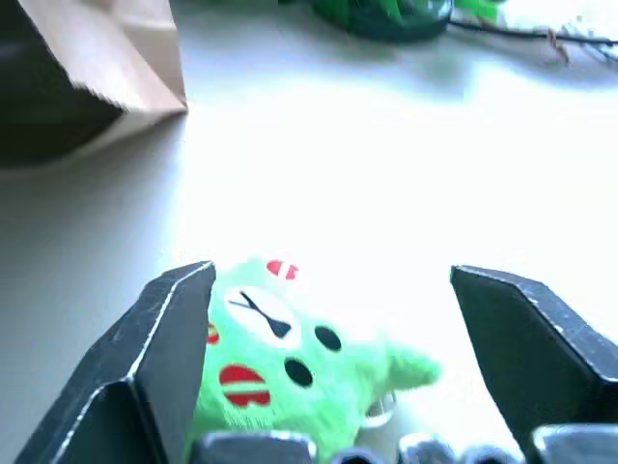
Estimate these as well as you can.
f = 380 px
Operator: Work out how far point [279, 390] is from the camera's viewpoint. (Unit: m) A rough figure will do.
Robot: ~0.12m
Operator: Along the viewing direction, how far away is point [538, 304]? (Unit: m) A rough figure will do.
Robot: ~0.07m
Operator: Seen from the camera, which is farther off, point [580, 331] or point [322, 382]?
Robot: point [322, 382]
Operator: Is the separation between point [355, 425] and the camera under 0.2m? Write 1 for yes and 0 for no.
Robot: 1
